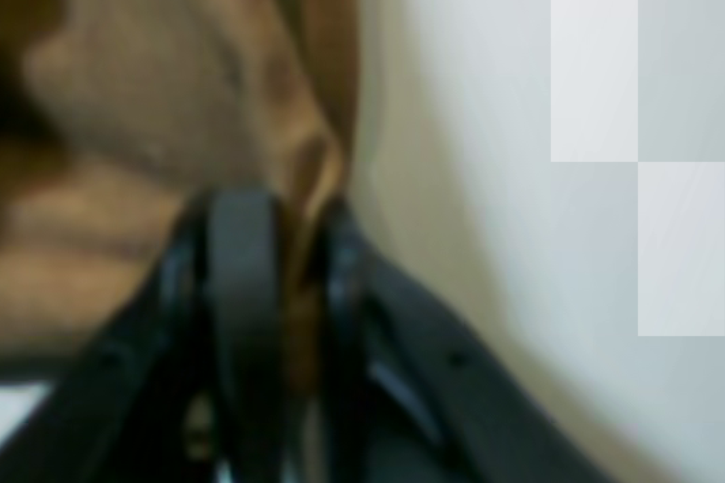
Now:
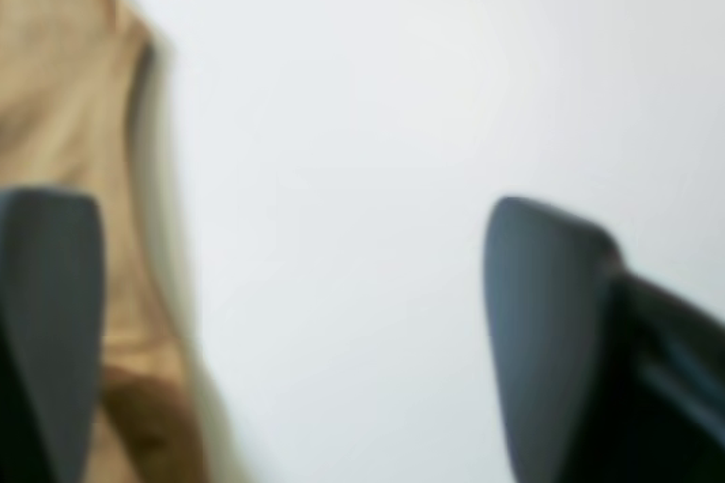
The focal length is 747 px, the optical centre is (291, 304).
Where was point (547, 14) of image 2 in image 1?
out of view
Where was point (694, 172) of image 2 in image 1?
out of view
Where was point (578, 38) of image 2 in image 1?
out of view
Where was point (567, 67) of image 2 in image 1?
out of view
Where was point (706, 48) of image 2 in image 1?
out of view
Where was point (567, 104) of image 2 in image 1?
out of view
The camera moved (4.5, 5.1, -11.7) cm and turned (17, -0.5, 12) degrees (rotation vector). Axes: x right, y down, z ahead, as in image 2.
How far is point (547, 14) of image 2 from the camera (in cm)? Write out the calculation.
In image 1: out of view, so can't triangulate
Depth by eye ≈ 23.9 cm
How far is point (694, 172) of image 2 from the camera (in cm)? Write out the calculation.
In image 1: out of view, so can't triangulate
Depth by eye ≈ 21.5 cm
